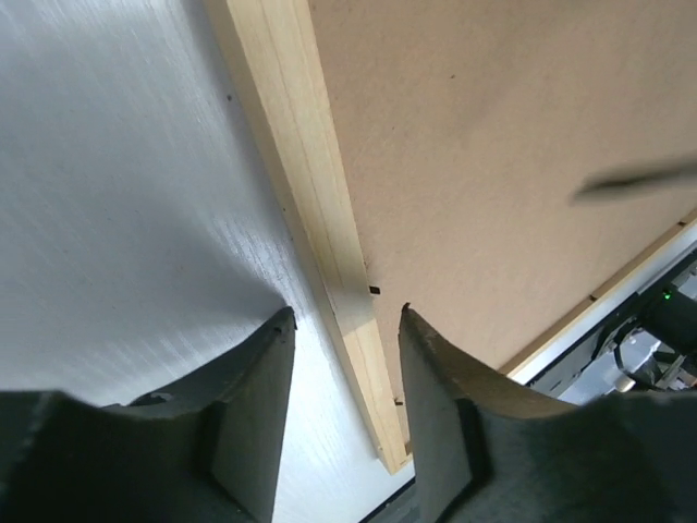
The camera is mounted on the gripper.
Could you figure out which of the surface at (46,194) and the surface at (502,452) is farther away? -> surface at (46,194)
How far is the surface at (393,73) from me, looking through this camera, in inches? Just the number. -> 4.5
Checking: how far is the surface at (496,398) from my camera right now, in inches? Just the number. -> 2.9
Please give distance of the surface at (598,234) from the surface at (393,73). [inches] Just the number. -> 9.1
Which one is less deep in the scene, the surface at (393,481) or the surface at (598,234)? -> surface at (598,234)
